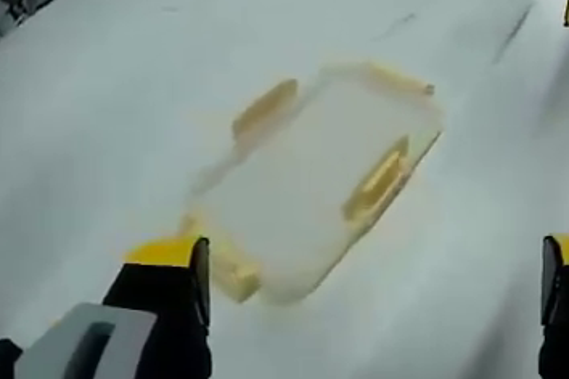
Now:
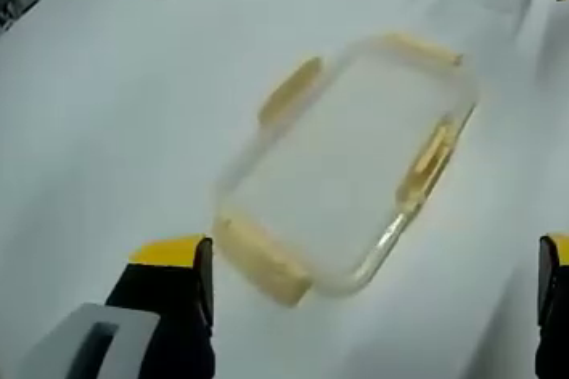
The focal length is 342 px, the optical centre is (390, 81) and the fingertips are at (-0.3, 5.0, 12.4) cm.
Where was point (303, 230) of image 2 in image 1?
[261, 236]
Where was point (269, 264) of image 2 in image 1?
[227, 264]
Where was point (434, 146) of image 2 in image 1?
[383, 170]
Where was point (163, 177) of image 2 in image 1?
[144, 179]
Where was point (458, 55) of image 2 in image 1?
[430, 85]
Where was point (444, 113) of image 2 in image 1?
[399, 139]
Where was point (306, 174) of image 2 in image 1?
[270, 186]
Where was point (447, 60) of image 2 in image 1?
[419, 89]
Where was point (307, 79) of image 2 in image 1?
[280, 99]
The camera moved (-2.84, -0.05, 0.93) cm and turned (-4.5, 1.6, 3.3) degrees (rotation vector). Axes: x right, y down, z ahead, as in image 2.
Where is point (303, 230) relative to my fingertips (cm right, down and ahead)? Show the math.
In image 1: (261, 236)
Lens distortion: too large to triangulate
Estimated depth ≈ 17.0 cm
Right of the camera ≈ -4.8 cm
Down from the camera ≈ 8.1 cm
Offset = (right, down, depth) - fingertips = (-4.8, 8.1, 17.0) - (-0.3, 5.0, 12.4) = (-4.5, 3.1, 4.6) cm
Would closing now pinch that exact spot? no
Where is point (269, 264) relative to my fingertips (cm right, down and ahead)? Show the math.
In image 1: (227, 264)
Lens distortion: too large to triangulate
Estimated depth ≈ 15.5 cm
Right of the camera ≈ -6.5 cm
Down from the camera ≈ 9.7 cm
Offset = (right, down, depth) - fingertips = (-6.5, 9.7, 15.5) - (-0.3, 5.0, 12.4) = (-6.2, 4.7, 3.1) cm
Would closing now pinch that exact spot? no
